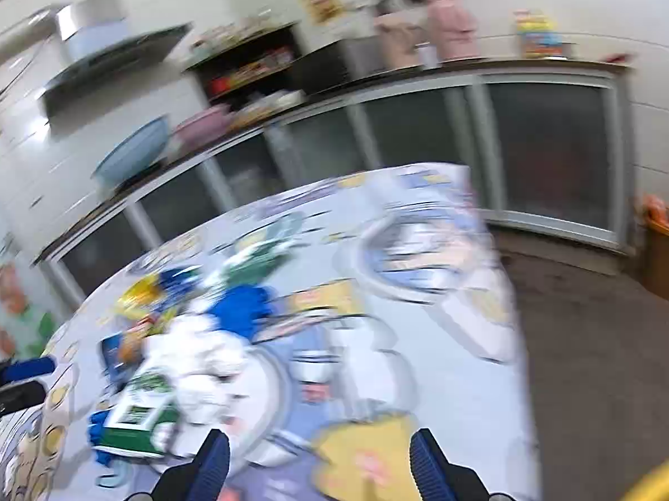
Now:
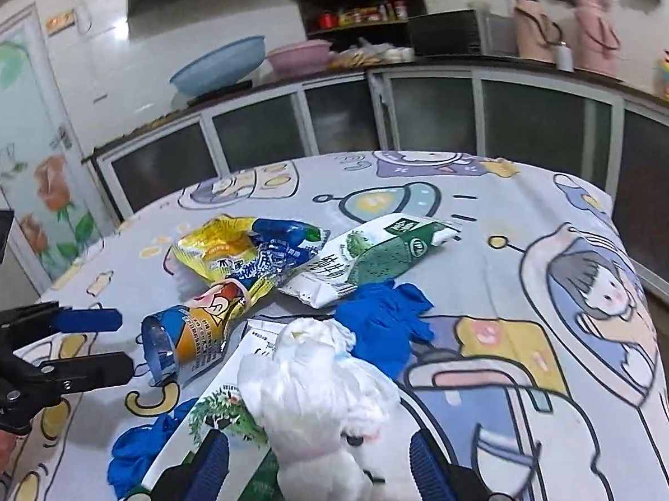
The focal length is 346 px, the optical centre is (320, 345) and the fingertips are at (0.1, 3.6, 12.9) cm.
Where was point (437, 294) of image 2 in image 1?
[283, 285]
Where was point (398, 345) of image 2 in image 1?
[244, 319]
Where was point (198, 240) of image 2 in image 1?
[129, 297]
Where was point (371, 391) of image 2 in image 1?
[221, 344]
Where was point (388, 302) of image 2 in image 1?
[241, 297]
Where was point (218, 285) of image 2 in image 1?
[143, 319]
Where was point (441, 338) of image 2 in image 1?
[281, 310]
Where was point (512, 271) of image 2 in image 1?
[342, 252]
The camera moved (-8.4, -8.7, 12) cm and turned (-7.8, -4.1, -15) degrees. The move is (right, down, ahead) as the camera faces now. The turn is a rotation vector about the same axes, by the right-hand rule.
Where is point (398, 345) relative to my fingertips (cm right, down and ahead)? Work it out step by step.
In image 1: (244, 319)
Lens distortion: small
Without the rotation = (244, 319) rotated by (7.8, 4.1, 15) degrees = (283, 256)
Shift in x = 283 − 398 = -115 px
Pixels from centre = 283 − 320 = -37 px
Depth = (focal length × move right − pixels from centre × move ahead) ÷ shift = (346 × (-8.4) − (-37) × 12) ÷ (-115) = (-2906.4 − (-444)) ÷ (-115) = -2462.4 ÷ (-115) = 21.4 cm
Right of the camera = (x − centre x) × depth ÷ focal length = (398 − 320) × 21.4 ÷ 346 = 4.8 cm
Down from the camera = (y − centre y) × depth ÷ focal length = (345 − 345) × 21.4 ÷ 346 = 0.0 cm
Offset = (right, down, depth) − fingertips = (4.8, 0.0, 21.4) − (0.1, 3.6, 12.9) = (4.7, -3.6, 8.5) cm
If I closed now, would that point be between the fingertips? no
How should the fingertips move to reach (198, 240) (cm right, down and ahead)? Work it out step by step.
In image 1: (129, 297)
Lens distortion: too large to triangulate
Estimated depth ≈ 29.7 cm
Right of the camera ≈ -11.3 cm
Down from the camera ≈ -9.8 cm
Offset = (right, down, depth) − fingertips = (-11.3, -9.8, 29.7) − (0.1, 3.6, 12.9) = (-11.4, -13.4, 16.8) cm
If I closed now, would that point be between the fingertips? no
